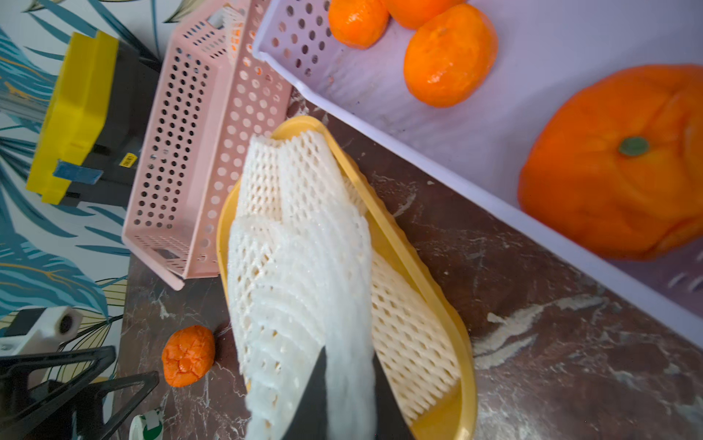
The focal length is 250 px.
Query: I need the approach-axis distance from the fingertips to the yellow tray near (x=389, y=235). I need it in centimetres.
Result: 6.1 cm.
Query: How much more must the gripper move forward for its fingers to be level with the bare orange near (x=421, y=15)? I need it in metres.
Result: 0.177 m.
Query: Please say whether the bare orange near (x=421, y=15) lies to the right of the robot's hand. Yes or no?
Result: Yes.
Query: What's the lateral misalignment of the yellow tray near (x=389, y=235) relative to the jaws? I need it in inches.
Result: 1.0 in right.
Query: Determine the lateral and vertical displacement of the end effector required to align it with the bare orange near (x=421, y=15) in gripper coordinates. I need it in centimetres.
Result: 5.8 cm right and 13.3 cm up.
